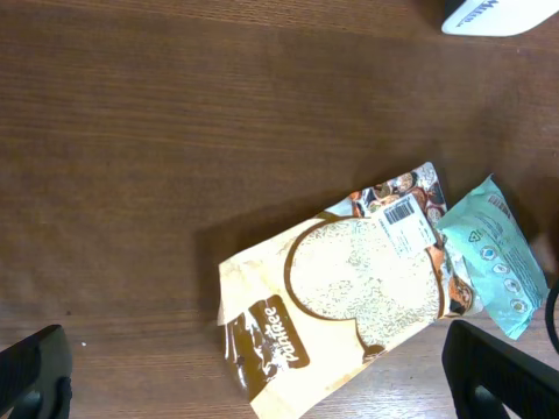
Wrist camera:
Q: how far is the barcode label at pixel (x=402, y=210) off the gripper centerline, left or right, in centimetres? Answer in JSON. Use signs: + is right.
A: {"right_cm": 12.5}
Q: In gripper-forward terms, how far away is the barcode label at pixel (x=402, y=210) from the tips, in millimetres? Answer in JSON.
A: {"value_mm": 228}
